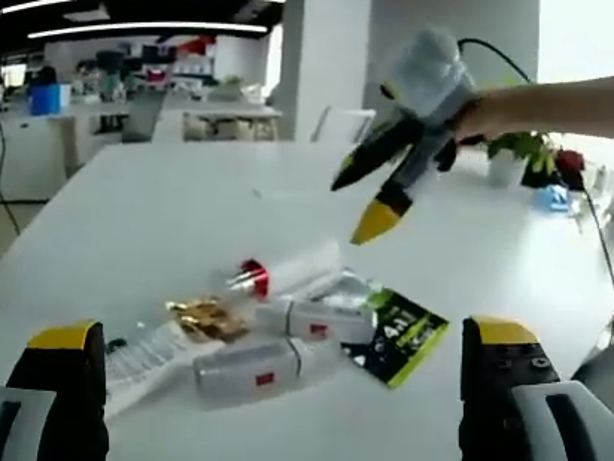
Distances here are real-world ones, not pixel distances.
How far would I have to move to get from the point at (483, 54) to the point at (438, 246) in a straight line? 243.0 centimetres
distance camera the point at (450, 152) 26.4 centimetres
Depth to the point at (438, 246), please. 50.0 centimetres
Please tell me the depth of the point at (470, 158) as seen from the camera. 136.0 centimetres
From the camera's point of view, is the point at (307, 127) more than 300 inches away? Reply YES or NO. NO
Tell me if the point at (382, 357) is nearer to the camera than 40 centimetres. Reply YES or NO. YES
